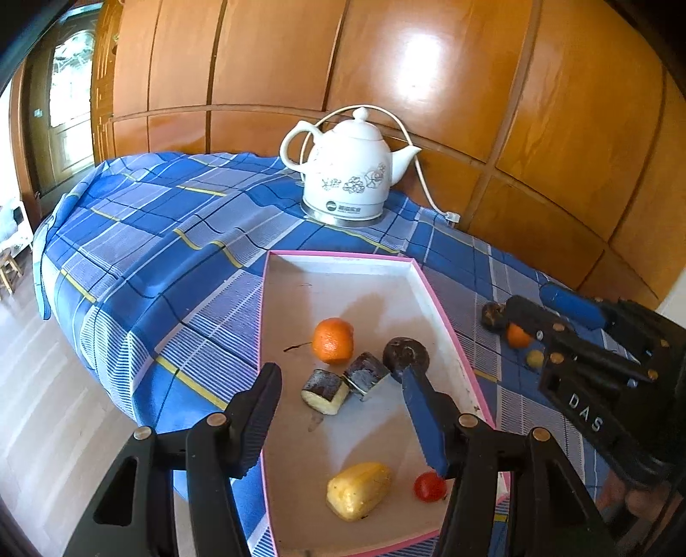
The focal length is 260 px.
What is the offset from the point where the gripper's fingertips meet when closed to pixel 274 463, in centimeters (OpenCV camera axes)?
(-4.9, 8.7, 3.3)

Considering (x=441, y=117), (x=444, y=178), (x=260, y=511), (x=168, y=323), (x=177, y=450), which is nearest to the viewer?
(x=177, y=450)

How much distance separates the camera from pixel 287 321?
0.863ft

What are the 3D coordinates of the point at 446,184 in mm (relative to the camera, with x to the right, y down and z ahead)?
(232, -252, 508)

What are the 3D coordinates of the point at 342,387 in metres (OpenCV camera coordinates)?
(0.001, 0.068, 0.193)

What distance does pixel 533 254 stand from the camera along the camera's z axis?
50.8cm

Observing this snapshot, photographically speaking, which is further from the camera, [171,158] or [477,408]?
[171,158]

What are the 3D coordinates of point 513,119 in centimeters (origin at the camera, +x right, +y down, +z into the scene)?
(35.0, -36.3, 35.3)

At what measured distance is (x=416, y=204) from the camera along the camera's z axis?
0.566m

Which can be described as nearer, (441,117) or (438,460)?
(438,460)

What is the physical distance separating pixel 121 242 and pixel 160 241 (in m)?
0.104

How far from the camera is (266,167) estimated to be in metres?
0.587

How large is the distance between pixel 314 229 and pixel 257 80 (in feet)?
1.592

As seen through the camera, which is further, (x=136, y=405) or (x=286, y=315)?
(x=286, y=315)

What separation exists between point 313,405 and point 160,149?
3.431 feet

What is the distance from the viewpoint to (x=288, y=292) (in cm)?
29.2

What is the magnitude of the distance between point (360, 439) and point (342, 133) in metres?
0.411

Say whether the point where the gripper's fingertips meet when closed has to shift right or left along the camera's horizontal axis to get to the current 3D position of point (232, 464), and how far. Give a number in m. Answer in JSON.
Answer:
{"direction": "left", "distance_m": 0.031}

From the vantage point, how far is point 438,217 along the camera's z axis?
553mm

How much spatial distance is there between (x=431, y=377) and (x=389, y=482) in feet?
0.390

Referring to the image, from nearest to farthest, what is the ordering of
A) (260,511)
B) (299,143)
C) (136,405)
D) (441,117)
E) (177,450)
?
(177,450) → (260,511) → (136,405) → (441,117) → (299,143)

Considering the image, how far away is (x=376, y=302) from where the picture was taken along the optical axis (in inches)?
12.05

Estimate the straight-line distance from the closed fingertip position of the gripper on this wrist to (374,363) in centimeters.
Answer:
8.0

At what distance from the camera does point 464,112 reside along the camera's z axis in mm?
391

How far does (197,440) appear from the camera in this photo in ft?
0.204

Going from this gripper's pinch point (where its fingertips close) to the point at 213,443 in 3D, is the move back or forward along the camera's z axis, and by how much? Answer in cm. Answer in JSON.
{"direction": "back", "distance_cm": 6.8}

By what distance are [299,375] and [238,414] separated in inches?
5.84
